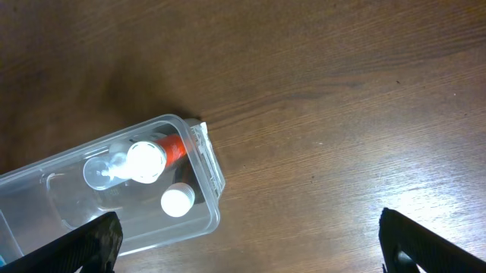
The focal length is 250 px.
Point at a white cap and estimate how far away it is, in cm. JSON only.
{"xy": [178, 198], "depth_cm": 24.2}
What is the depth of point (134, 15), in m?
0.34
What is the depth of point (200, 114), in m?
0.34
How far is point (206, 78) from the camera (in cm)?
33.5
